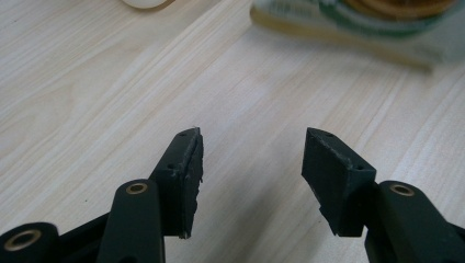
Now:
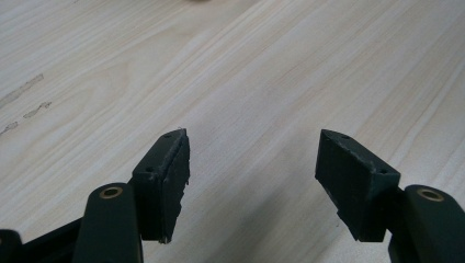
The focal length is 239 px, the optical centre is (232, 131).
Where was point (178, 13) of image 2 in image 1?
[125, 27]
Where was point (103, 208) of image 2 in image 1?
on the gripper
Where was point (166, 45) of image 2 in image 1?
[112, 63]
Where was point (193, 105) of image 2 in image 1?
[140, 126]
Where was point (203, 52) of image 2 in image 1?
[151, 67]
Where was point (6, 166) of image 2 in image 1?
out of view
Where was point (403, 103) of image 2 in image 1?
[354, 108]
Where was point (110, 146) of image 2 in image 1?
[53, 176]
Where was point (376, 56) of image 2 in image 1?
[327, 60]
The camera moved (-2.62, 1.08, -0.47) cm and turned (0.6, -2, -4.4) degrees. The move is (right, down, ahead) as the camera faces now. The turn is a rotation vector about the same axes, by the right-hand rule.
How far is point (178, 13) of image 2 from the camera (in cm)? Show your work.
Match in image 1: (125, 27)
Lens distortion: small
Corrected for the turn = (125, 27) rotated by (-0.6, 2, 4.4) degrees = (143, 24)
Shift in x = 143 - 178 = -35 px
Pixels from centre = 143 - 232 = -89 px
Depth = (focal length * move right - pixels from centre * move ahead) / shift = (239 * (-2.62) - (-89) * (-0.47)) / (-35) = (-626.18 - 41.83) / (-35) = -668.01 / (-35) = 19.1 cm
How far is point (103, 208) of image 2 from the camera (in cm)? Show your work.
Match in image 1: it moves with the camera, so can't triangulate
Depth ~ 6.1 cm
